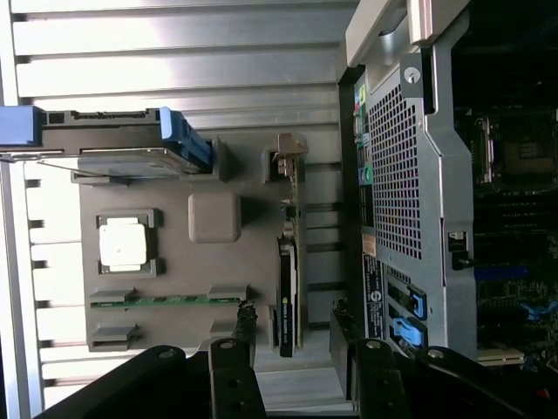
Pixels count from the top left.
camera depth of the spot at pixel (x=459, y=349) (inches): 6.9
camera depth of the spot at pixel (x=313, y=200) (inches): 13.5
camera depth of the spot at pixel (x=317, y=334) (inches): 13.6
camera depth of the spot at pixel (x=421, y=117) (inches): 7.5
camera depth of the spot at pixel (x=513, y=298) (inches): 13.1
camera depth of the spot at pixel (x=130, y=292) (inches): 12.8
